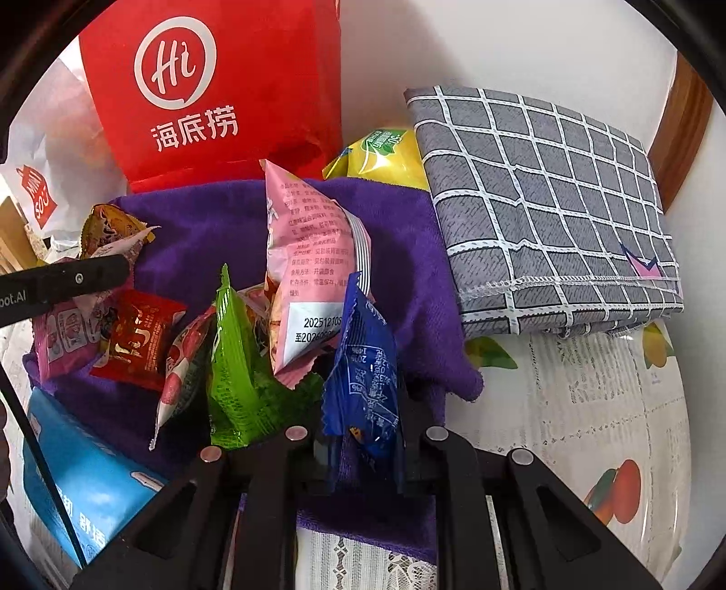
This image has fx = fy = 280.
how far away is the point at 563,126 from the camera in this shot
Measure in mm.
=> 186 millimeters
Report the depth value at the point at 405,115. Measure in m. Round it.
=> 0.24 meters
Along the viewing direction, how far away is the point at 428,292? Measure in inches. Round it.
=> 6 inches
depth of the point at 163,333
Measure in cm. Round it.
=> 14 centimeters
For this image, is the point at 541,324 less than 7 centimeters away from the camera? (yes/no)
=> no
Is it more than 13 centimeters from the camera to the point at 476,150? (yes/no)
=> yes
